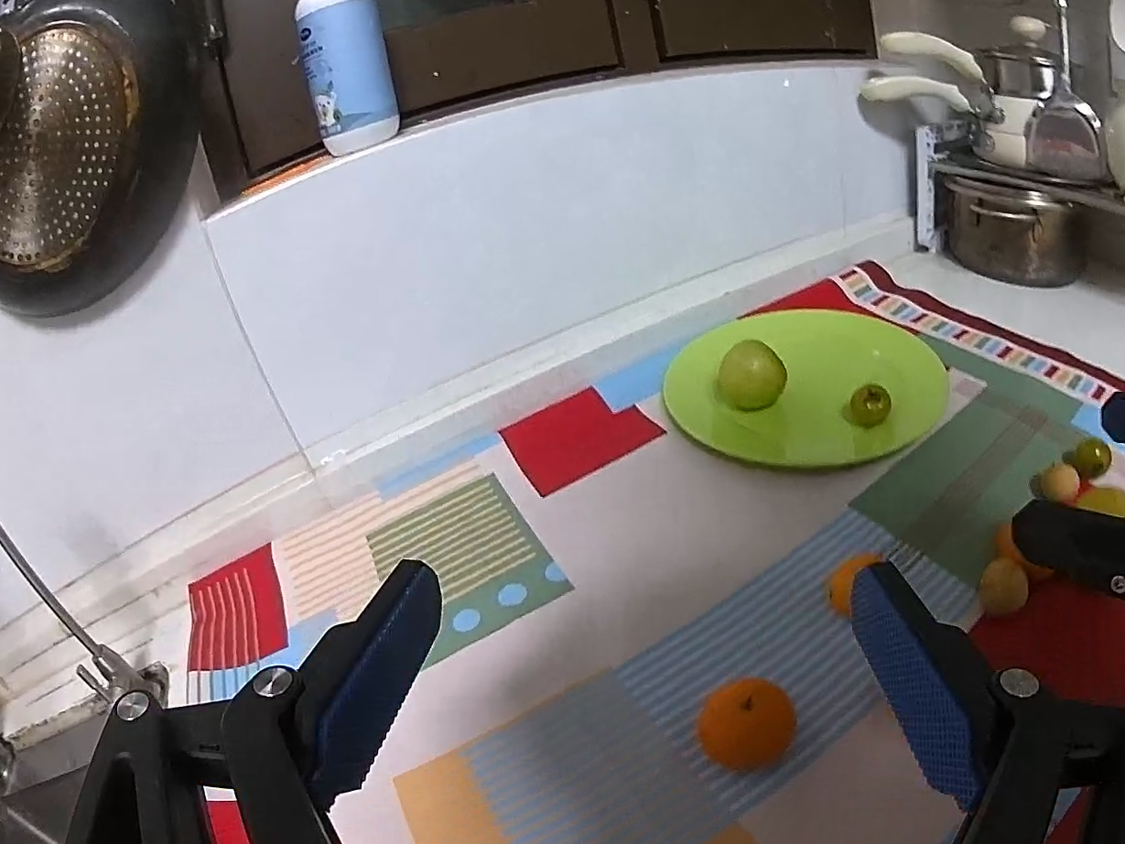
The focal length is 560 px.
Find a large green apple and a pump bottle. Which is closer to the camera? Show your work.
Large green apple: pixel (751, 374), depth ≈ 39.6 cm
Pump bottle: pixel (346, 56), depth ≈ 28.1 cm
Compare the depths: 28.1 < 39.6
Answer: pump bottle
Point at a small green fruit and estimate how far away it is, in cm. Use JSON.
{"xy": [870, 405], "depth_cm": 36.4}
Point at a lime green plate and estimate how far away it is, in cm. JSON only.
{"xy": [913, 363], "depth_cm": 41.5}
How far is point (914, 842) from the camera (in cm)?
15.5
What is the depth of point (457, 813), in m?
0.197
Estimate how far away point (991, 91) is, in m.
0.479
